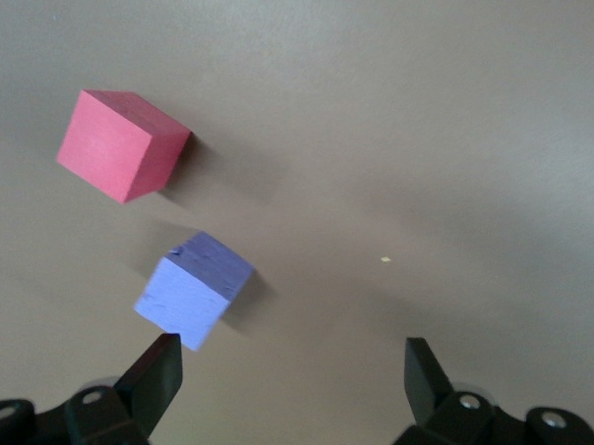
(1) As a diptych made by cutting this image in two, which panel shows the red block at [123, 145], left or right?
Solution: Left
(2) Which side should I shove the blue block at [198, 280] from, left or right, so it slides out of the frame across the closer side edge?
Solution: Right
